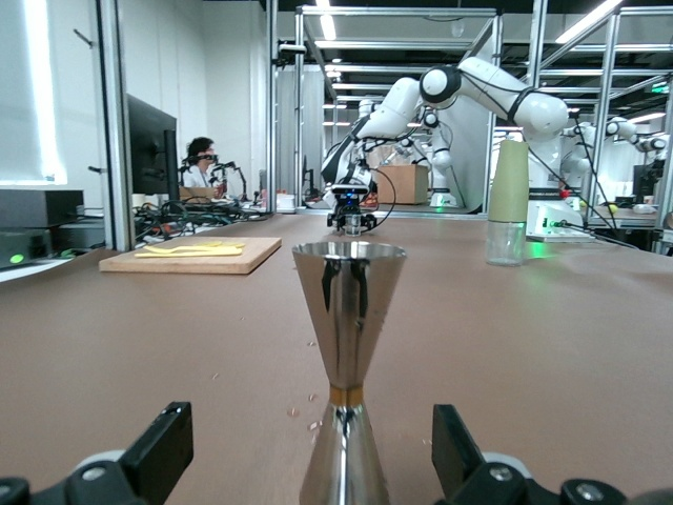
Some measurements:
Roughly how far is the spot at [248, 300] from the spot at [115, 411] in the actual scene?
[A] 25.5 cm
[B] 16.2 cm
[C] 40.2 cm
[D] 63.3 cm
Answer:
A
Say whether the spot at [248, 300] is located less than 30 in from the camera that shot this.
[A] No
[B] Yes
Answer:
B
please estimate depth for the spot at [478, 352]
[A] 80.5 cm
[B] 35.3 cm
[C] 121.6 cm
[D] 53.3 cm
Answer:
B
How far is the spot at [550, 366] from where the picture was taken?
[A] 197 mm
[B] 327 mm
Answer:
B
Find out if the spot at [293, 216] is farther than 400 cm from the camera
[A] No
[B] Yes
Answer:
A
